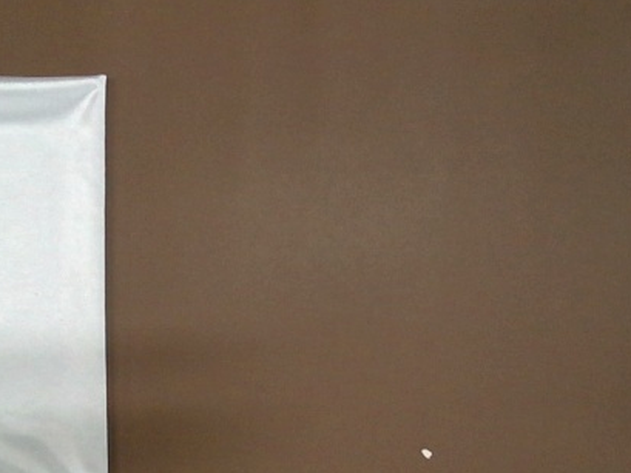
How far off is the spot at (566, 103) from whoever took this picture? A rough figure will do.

61 centimetres

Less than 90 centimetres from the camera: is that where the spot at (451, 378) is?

Yes

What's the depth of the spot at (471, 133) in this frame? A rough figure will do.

60 centimetres

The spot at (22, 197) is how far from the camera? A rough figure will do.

53 centimetres

